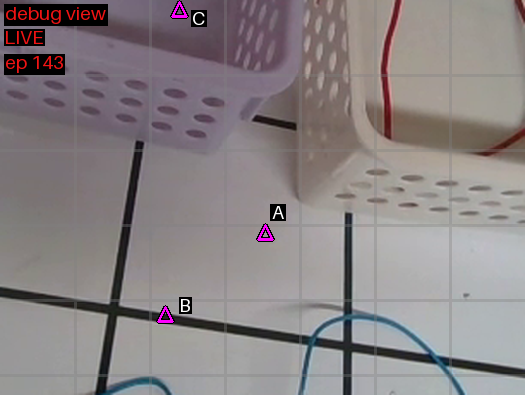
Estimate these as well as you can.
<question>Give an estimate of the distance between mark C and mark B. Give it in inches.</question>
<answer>Roughly 5.9 inches in a straight line.</answer>
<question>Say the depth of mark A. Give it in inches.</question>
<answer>11.8 inches or so.</answer>
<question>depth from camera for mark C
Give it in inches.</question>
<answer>Depth: 12.8 inches.</answer>
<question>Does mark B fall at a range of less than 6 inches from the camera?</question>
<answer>No.</answer>
